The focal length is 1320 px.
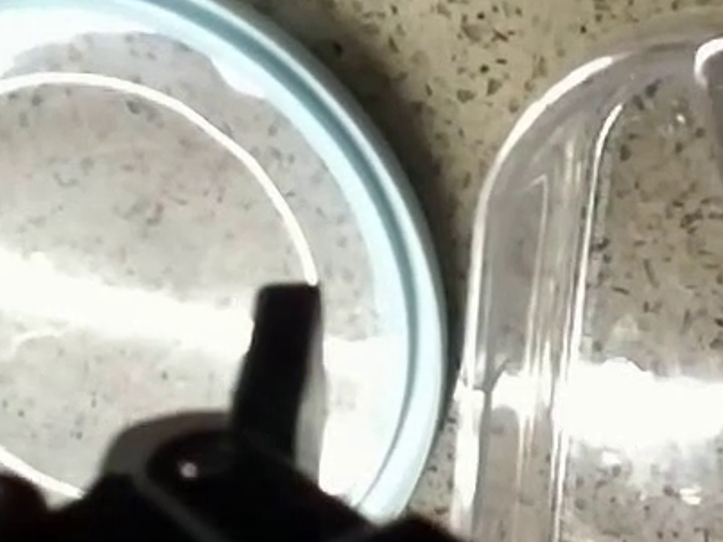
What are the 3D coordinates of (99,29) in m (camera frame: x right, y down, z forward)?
(-0.063, -0.058, 0.319)

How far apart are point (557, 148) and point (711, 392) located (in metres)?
0.071

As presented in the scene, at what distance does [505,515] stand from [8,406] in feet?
0.448

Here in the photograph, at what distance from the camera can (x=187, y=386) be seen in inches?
13.69

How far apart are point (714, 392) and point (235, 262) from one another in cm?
12.2

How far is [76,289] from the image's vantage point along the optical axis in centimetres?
34.6

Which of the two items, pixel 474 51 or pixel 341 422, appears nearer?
pixel 474 51

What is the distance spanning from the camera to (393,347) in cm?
32.2

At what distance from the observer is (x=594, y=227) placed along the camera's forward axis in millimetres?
306

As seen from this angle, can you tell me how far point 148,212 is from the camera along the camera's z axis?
0.333 metres

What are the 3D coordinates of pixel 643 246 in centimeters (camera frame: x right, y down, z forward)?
(6.6, -0.6, 30.5)

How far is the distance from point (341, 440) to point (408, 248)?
58 mm

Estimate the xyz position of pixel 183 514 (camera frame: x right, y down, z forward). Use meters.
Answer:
(-0.014, 0.020, 0.110)

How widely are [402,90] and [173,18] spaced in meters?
0.056

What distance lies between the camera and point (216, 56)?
0.308 metres

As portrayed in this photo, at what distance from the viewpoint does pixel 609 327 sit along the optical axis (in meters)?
0.315

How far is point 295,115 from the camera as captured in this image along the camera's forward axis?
307 mm

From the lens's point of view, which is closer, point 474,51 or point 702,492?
point 474,51

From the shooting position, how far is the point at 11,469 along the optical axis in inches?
14.45
